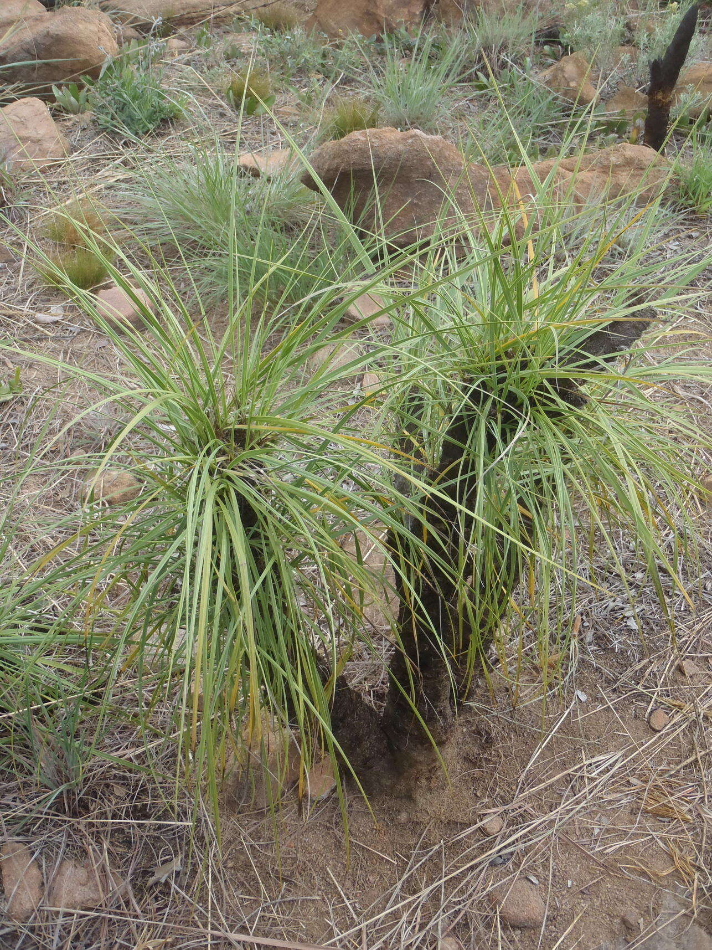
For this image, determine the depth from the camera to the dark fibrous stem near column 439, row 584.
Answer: 142 cm
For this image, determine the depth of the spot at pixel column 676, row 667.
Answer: 166 cm
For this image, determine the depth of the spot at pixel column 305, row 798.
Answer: 155 cm
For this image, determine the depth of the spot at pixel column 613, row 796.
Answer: 155 cm
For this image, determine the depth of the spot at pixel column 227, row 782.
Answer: 153 cm
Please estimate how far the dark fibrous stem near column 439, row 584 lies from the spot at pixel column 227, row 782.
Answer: 40 cm
